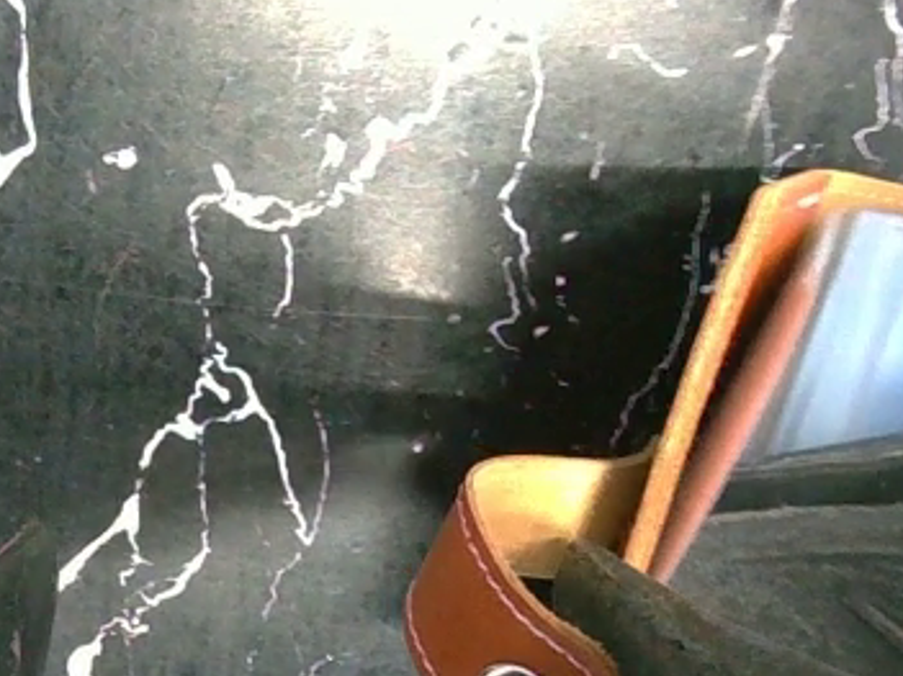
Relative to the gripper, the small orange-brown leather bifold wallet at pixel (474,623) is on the right.
